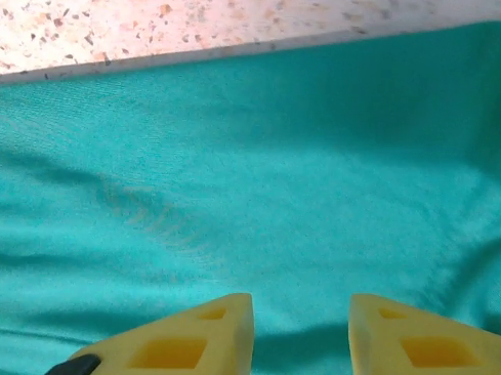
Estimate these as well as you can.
<question>Project the fingertip-to-cloth located at (432, 170) vector onto the approach axis: how long is it in inches? Format: JSON</question>
<answer>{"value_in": 1.7}</answer>
<question>What's the left-right and up-down distance between where the gripper is pointing and the cloth located at (432, 170) in inches? Format: JSON Positive means right and down.</question>
<answer>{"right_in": 1.7, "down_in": -0.6}</answer>
